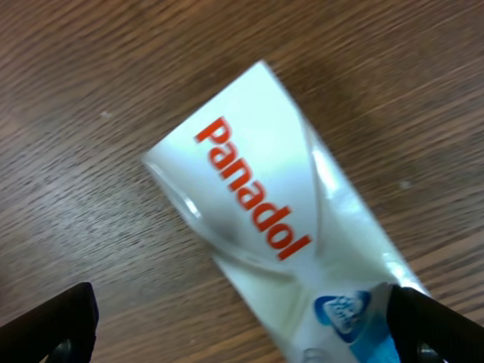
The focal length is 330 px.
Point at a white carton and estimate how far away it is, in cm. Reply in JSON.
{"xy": [261, 193], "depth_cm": 9.7}
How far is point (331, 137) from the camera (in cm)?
12.0
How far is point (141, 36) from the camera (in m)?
0.13
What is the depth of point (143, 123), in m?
0.13
